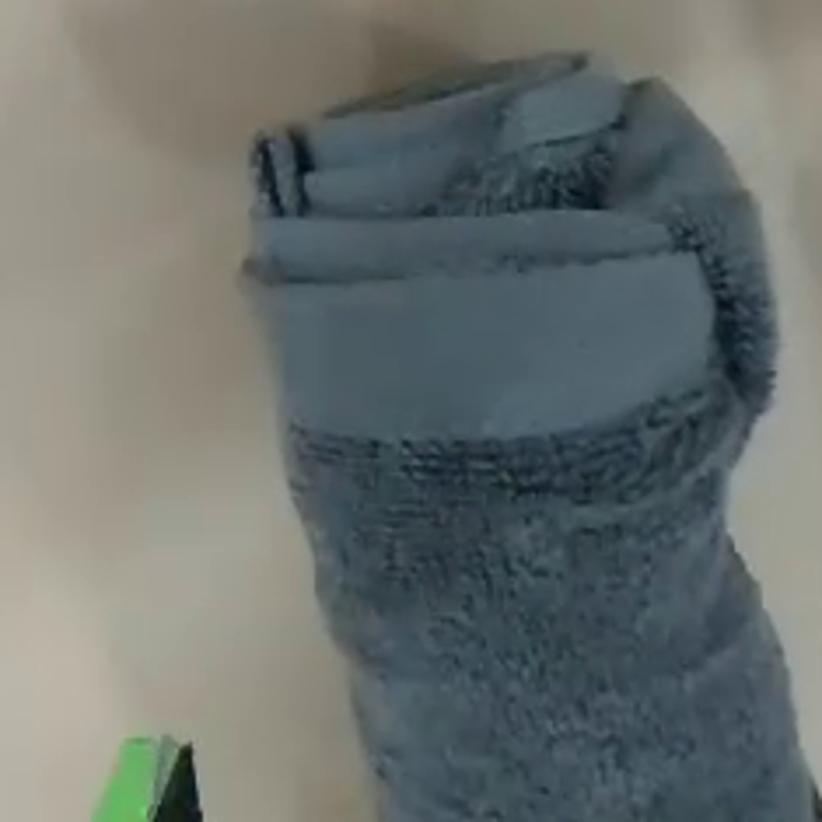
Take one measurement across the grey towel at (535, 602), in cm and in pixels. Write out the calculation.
Real size: about 6.4 cm
Endpoints: (336, 644), (744, 559)
Apparent size = sqrt((744 - 336)^2 + (644 - 559)^2) = 417 px
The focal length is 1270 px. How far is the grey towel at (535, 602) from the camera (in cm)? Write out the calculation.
Depth = focal length * real size / apparent size = 1270 * 6.4 / 417 = 19.5 cm
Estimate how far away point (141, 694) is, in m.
0.242
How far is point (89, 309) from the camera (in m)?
0.217
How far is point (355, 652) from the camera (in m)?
0.191
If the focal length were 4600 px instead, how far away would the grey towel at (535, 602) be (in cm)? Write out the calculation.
Depth = focal length * real size / apparent size = 4600 * 6.4 / 417 = 70.6 cm
